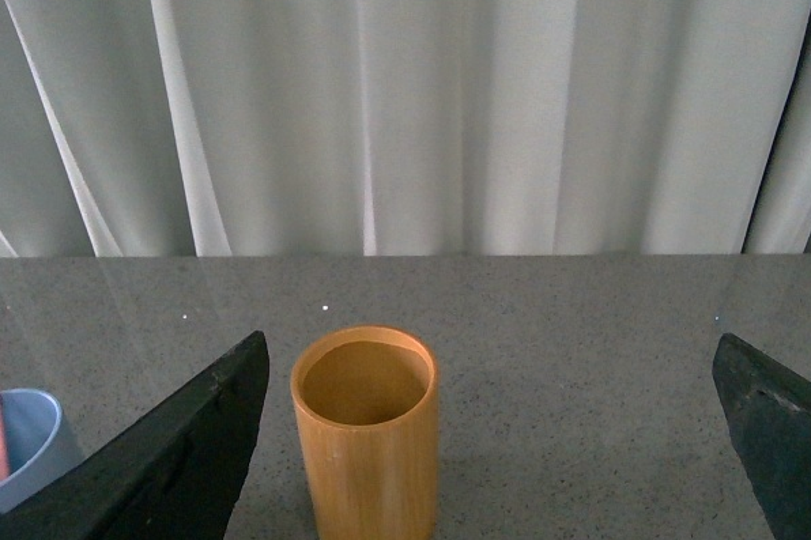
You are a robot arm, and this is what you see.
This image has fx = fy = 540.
Prompt: Say whether the blue cup is left of the gripper.
A) No
B) Yes
Response: B

Prompt: 20 cm forward along the gripper axis — would that still leave it short of the blue cup?
A) No
B) Yes
Response: A

